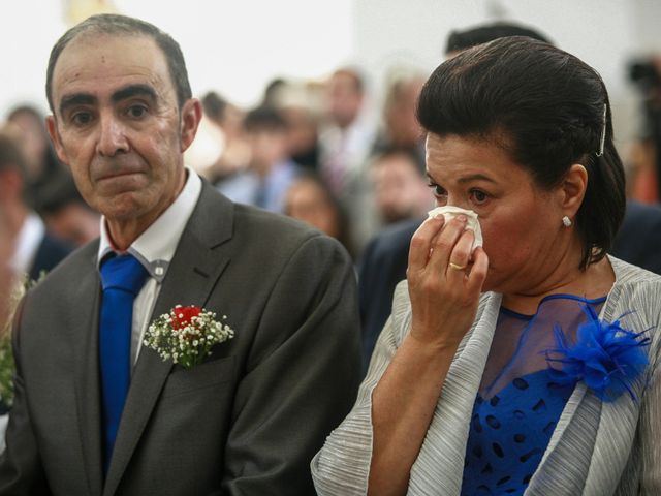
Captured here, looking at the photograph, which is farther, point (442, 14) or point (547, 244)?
point (442, 14)

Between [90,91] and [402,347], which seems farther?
[90,91]

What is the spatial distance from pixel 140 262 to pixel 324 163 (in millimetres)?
4868

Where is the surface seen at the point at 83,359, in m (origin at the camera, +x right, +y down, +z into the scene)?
(-0.72, 0.32, 3.12)

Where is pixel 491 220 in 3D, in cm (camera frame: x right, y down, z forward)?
(37, -6, 247)

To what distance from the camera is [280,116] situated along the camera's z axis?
791 centimetres

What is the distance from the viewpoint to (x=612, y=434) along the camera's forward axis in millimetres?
2328

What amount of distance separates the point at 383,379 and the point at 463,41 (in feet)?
4.96

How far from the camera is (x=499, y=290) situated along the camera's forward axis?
8.52 ft

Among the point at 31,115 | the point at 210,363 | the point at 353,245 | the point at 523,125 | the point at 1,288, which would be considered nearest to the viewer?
the point at 1,288

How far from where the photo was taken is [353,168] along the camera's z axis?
24.5ft

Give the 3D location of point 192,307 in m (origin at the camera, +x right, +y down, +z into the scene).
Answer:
(-0.38, 0.16, 2.97)

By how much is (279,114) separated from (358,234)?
1.68 meters

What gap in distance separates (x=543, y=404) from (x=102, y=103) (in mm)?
1514

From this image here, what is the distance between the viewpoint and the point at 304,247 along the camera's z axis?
3107mm

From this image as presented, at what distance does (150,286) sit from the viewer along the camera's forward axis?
3176 millimetres

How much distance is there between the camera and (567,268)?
2576mm

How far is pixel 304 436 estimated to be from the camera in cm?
287

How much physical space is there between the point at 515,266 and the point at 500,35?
1.30 m

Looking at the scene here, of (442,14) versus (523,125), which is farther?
(442,14)

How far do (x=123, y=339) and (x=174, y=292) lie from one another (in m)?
0.20

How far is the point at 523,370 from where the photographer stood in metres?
2.51

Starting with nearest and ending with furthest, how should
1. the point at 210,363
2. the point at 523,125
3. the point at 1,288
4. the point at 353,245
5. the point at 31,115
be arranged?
1. the point at 1,288
2. the point at 523,125
3. the point at 210,363
4. the point at 353,245
5. the point at 31,115
